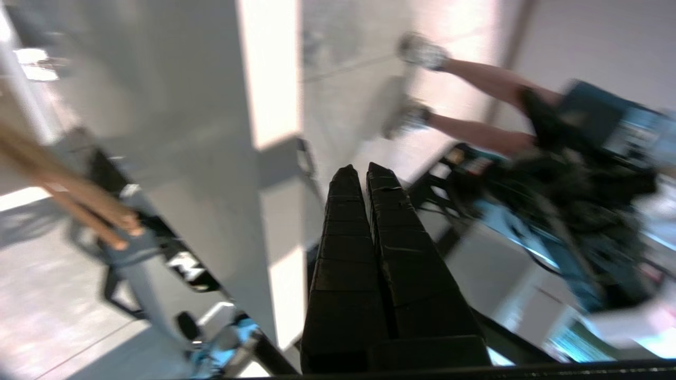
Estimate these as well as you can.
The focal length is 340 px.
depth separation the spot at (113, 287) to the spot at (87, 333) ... 23.9 centimetres
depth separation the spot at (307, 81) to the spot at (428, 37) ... 36.6 centimetres
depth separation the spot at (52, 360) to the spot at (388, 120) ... 71.0 centimetres
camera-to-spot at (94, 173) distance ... 69.9 centimetres
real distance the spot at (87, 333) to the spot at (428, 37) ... 164.2 centimetres
